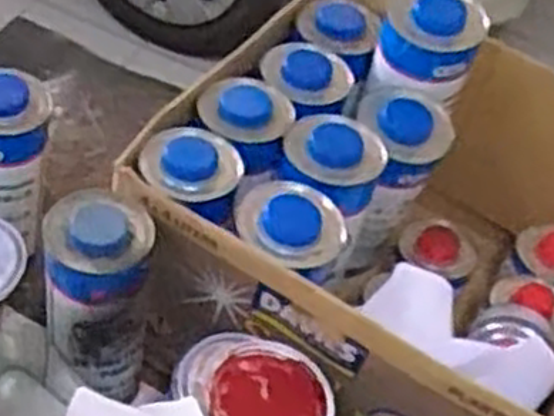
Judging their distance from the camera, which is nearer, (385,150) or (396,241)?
(385,150)

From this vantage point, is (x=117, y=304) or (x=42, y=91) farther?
(x=42, y=91)

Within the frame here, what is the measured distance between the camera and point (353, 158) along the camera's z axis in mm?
860

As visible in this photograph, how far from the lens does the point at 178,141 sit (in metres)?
0.82

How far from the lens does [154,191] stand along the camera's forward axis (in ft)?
2.55

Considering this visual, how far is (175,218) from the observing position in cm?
77.3

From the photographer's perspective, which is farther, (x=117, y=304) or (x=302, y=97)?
(x=302, y=97)

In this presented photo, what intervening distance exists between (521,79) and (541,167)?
96mm

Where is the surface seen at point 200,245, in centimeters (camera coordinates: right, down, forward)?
(-6.0, 2.9, 77.1)

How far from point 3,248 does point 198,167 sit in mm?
173

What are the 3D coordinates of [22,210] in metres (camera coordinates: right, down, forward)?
(-0.236, 0.003, 0.900)

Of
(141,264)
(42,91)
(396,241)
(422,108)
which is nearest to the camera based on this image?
(141,264)

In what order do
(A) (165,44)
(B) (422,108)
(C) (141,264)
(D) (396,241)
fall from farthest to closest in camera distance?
(A) (165,44)
(D) (396,241)
(B) (422,108)
(C) (141,264)

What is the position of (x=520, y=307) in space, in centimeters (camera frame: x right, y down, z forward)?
(20.6, 8.6, 93.2)

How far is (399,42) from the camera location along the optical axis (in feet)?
3.11

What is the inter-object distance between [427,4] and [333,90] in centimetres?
11.0

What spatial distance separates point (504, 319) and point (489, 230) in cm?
20.3

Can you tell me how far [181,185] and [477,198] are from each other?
14.45 inches

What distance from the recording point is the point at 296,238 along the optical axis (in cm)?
78.2

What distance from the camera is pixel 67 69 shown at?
1239 mm

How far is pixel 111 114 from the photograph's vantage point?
116.8 cm

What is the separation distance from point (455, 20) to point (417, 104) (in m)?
0.08

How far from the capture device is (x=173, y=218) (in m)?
0.77
